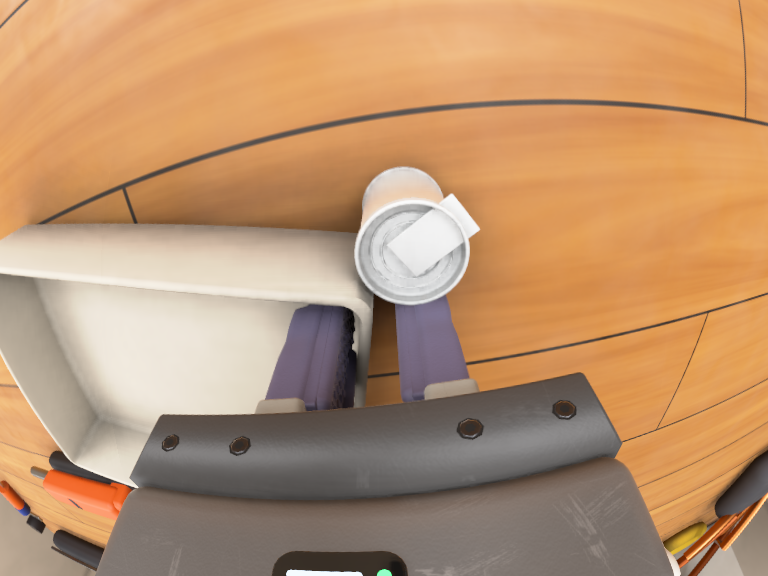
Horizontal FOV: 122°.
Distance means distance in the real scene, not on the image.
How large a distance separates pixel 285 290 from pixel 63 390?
0.225 metres

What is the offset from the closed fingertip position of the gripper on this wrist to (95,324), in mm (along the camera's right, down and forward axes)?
(-174, 22, 18)

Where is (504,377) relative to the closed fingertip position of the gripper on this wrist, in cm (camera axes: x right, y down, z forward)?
(7.3, 5.1, 4.3)

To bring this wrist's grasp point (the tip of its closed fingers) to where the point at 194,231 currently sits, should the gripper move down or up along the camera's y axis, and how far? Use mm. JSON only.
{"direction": "up", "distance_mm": 25}

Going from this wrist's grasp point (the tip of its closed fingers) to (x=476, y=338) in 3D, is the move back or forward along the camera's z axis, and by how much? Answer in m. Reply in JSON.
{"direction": "forward", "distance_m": 0.028}

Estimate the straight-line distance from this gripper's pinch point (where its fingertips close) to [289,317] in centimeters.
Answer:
4.6

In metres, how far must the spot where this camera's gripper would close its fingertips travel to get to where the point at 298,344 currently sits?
0.057

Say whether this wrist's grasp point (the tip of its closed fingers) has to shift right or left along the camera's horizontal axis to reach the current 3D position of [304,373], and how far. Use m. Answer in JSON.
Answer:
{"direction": "left", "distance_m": 0.017}

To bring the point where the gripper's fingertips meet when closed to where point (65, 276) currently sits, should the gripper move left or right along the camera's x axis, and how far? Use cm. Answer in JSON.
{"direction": "left", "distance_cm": 11.7}

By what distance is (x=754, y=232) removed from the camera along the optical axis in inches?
5.79

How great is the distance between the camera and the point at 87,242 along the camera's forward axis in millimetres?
122

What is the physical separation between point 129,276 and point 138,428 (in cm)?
19.3

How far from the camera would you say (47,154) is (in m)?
0.123

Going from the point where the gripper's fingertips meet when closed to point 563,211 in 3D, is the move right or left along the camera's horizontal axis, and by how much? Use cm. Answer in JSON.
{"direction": "right", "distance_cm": 8.5}

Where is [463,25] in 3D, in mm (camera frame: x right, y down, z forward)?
(30, -99, 109)

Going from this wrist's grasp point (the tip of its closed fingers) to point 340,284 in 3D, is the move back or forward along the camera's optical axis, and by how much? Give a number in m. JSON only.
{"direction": "back", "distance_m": 0.043}

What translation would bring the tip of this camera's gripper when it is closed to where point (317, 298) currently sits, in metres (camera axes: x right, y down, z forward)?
(-0.016, 0.002, -0.049)

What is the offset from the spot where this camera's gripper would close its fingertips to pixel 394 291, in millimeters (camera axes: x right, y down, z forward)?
(7, 0, -40)

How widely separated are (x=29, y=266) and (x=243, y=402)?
0.467ft

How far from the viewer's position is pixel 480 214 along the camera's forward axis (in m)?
0.148
